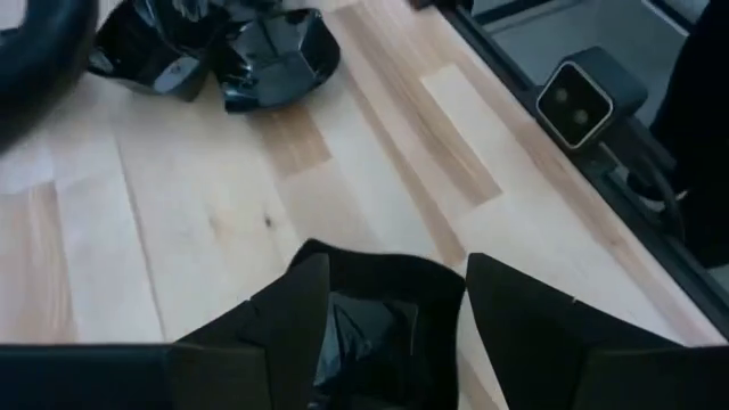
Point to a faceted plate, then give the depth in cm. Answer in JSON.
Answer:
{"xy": [365, 331], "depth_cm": 20.3}

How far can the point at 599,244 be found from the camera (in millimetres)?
222

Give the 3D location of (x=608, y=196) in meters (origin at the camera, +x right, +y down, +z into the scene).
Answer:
(0.155, -0.008, 0.234)

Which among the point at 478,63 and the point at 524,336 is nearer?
the point at 524,336

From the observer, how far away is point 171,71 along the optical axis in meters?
0.263

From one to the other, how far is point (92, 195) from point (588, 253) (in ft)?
1.047

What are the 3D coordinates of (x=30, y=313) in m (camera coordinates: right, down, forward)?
(-0.195, 0.061, 0.211)

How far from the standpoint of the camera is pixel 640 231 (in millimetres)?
223

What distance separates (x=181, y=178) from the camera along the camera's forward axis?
24.8cm

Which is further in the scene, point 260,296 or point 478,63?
point 478,63

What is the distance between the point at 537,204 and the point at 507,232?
1.15 inches

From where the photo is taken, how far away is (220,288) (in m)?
0.216

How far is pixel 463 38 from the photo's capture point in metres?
0.298

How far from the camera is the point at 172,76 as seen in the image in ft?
0.858

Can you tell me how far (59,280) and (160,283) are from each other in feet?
0.203

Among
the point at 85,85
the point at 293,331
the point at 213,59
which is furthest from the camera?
the point at 85,85

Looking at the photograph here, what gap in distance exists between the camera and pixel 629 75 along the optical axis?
0.212 meters

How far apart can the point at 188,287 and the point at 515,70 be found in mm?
275
